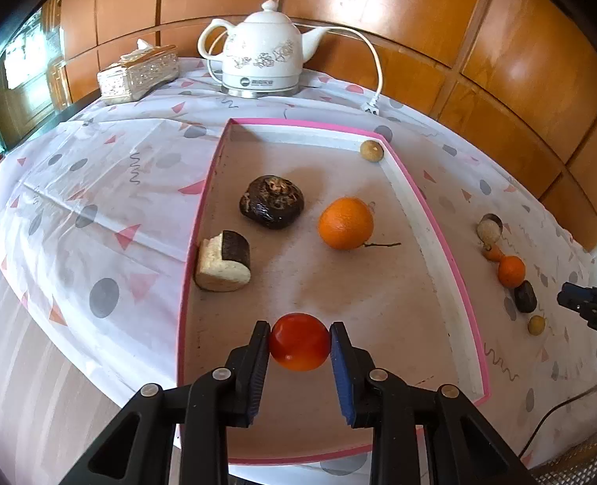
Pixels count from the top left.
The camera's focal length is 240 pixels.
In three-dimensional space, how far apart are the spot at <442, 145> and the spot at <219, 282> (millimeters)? Looks like 400 mm.
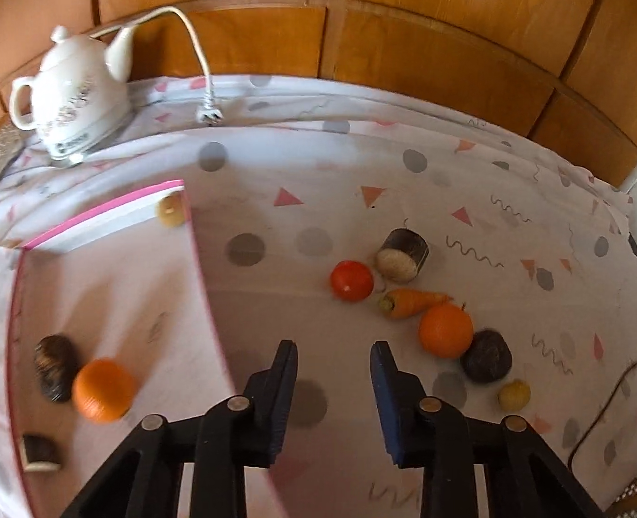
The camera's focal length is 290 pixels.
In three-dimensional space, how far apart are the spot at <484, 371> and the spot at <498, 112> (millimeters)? Looks like 427 mm.
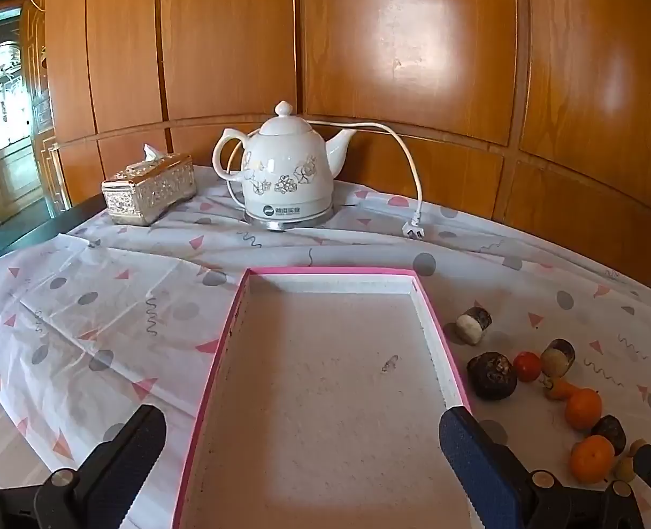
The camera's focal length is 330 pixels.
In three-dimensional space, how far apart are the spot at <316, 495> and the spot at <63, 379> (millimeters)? Looks like 265 mm.
